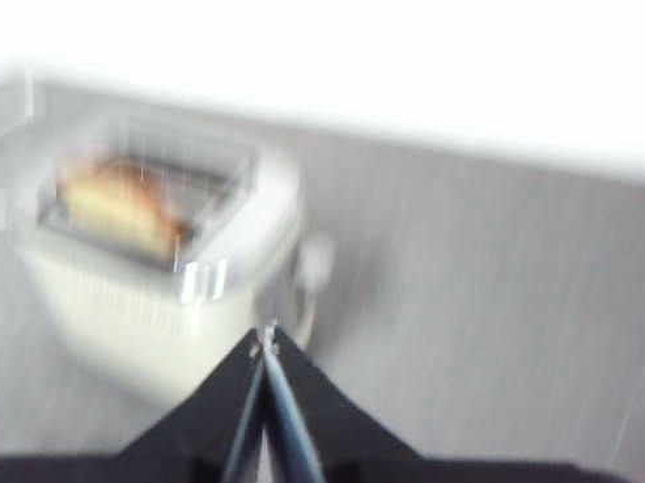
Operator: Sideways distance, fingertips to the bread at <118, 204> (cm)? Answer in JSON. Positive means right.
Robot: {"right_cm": -11.5}
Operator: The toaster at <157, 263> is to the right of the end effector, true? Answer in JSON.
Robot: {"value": false}
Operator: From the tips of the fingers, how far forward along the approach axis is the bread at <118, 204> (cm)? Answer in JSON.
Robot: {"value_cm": 33.0}
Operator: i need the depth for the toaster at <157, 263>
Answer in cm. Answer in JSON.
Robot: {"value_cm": 43.7}
